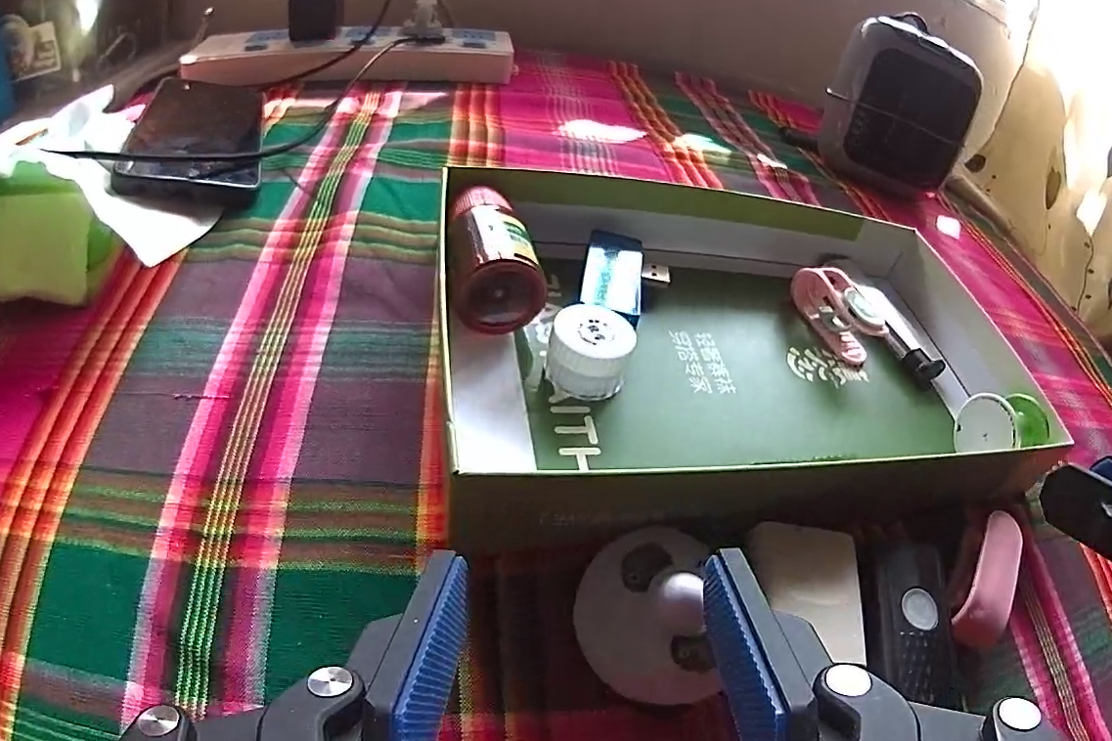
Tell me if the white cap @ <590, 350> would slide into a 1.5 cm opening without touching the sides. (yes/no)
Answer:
No
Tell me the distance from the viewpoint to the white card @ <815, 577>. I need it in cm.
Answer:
~14.4 cm
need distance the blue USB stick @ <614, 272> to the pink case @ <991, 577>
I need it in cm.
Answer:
~16.8 cm
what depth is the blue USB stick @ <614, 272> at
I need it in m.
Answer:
~0.217 m
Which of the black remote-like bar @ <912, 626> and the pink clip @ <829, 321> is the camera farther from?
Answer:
The pink clip
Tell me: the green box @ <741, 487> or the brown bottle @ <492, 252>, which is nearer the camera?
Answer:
The green box
